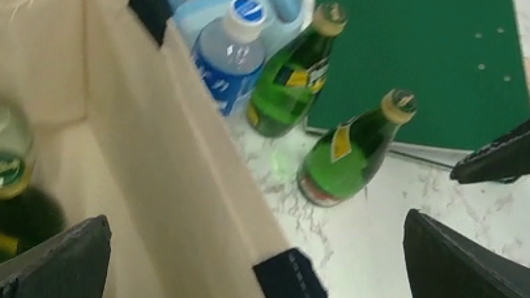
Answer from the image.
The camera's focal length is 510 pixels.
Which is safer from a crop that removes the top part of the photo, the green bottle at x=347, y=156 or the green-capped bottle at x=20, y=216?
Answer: the green-capped bottle
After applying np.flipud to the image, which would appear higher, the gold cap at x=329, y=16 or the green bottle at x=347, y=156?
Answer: the green bottle
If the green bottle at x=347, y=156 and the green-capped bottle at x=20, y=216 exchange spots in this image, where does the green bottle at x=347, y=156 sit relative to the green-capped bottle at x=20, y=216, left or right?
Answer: left
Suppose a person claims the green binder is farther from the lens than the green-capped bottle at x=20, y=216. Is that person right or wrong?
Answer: right
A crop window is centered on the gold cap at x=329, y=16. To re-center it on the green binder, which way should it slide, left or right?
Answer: right
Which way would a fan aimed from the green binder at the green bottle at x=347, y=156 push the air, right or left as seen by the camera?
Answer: left
